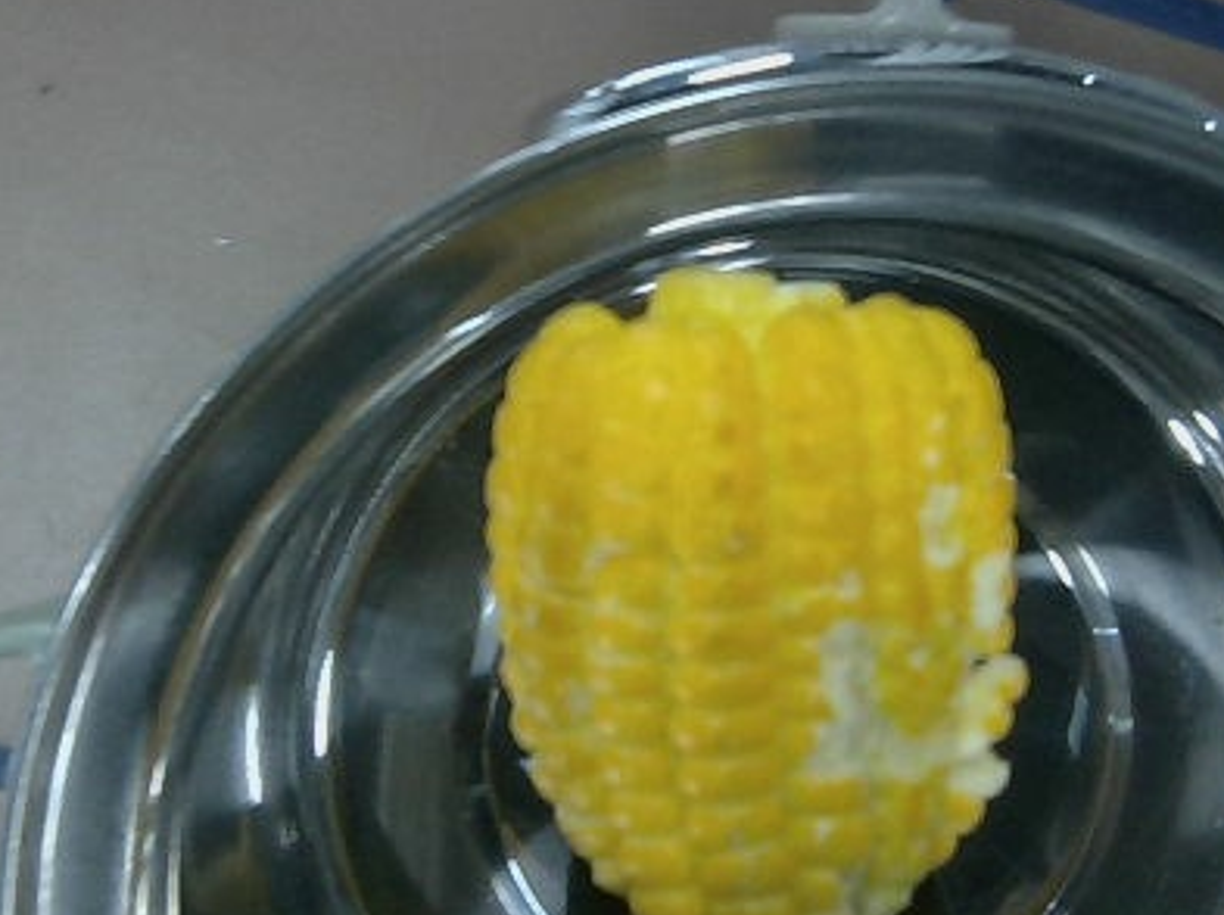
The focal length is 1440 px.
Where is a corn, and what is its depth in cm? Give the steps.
Position in the image: (755, 487)
Edges: (512, 716), (1024, 678)
Apparent span = √((1024 − 512)² + (716 − 678)²) = 513 px
Physical span ≈ 4.7 cm
Distance = focal length × physical span / apparent span = 1440 × 4.7 / 513 = 13.2 cm
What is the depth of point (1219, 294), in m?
0.21
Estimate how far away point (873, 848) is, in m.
0.13
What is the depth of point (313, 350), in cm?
19.5
